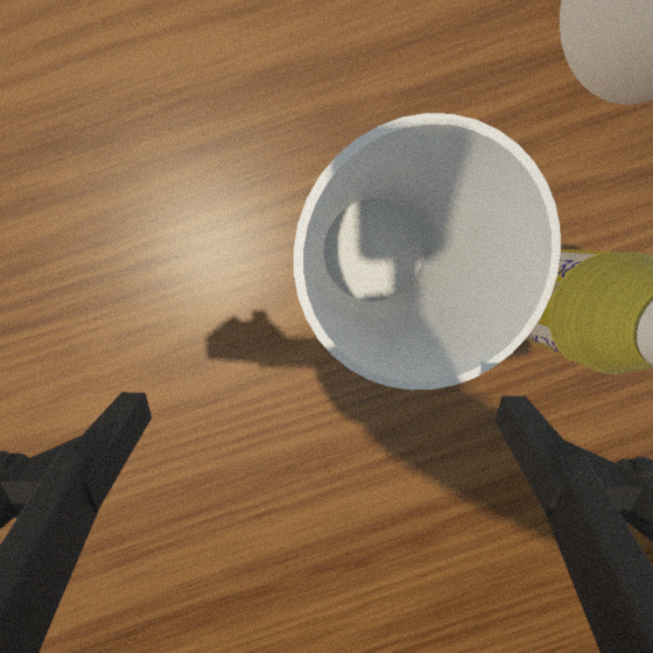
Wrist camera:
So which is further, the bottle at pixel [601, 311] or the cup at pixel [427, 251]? the cup
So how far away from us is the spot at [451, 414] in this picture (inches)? 10.0 inches
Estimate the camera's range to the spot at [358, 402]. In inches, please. 9.7 inches
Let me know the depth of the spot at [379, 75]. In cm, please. 20.6 centimetres
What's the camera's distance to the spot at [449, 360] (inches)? 5.9 inches
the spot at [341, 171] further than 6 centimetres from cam yes
